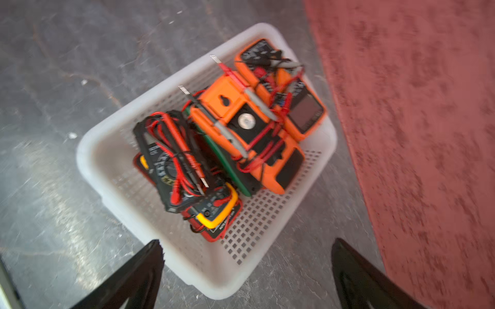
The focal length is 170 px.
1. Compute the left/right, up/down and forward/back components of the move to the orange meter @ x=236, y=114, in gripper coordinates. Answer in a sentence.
The fingertips will meet the orange meter @ x=236, y=114 after a gripper-frame move of 13 millimeters to the left, 26 millimeters up and 165 millimeters forward.
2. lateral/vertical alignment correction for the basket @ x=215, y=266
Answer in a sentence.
Before approaching the basket, the arm must first move 47 millimeters to the left and 185 millimeters down.
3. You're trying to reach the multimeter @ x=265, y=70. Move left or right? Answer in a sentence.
With respect to the fingers, the multimeter @ x=265, y=70 is located on the right.
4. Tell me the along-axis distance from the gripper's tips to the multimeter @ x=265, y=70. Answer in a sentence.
Counting only the direction the gripper points, the multimeter @ x=265, y=70 is ahead of the jaw tips by 231 millimeters.
